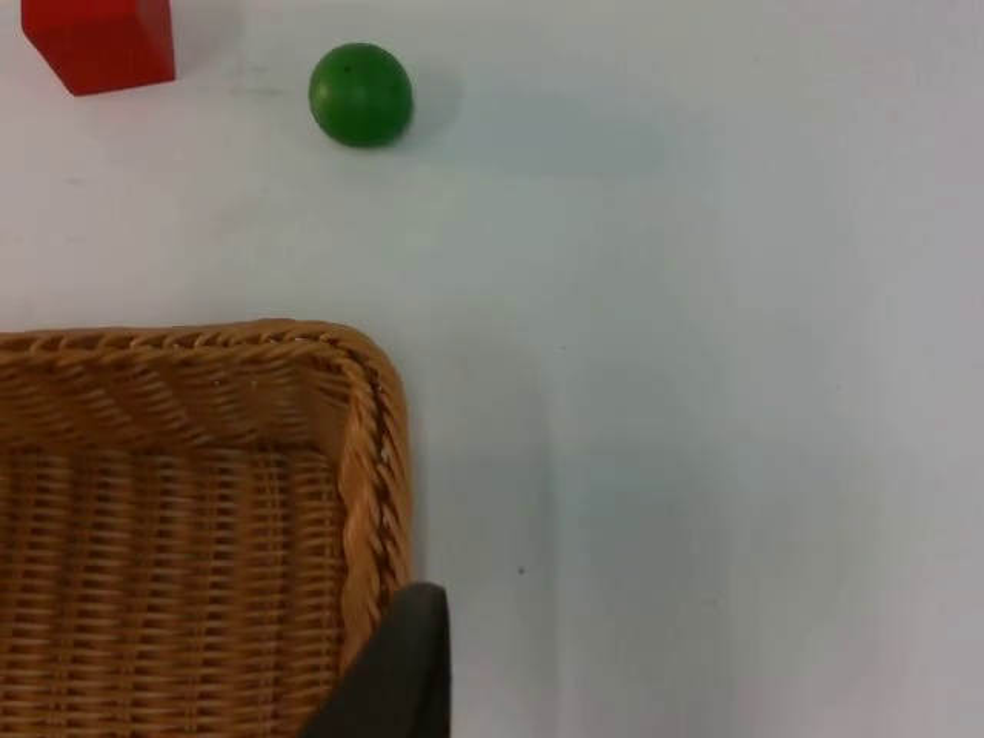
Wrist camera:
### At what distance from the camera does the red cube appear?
415 millimeters

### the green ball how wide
45 millimeters

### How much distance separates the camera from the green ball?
402 millimeters

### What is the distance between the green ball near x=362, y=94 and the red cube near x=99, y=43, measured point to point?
120 millimeters

